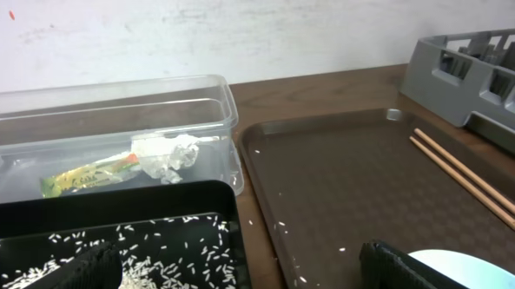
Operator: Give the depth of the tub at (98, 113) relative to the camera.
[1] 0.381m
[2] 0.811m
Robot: 1
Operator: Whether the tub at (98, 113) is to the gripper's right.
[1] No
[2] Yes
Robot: 1
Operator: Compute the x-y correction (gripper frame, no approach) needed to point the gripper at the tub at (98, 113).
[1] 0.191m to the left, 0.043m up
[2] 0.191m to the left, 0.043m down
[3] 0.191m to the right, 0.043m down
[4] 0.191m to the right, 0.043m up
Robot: 2
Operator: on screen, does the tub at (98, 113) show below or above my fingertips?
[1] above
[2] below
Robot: 1
